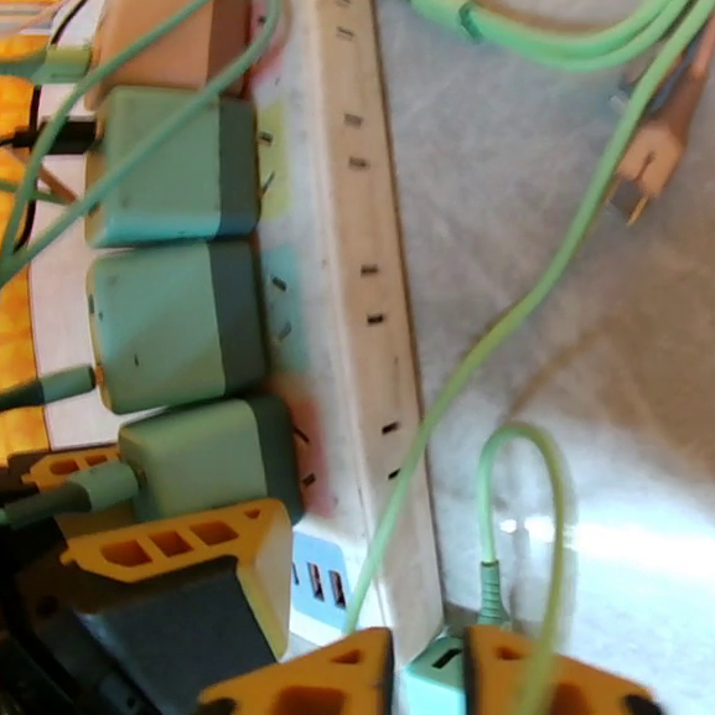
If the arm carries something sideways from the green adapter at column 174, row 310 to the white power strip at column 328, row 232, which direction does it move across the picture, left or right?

Right

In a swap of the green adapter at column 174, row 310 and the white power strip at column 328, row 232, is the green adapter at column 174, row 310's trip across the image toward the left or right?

Right

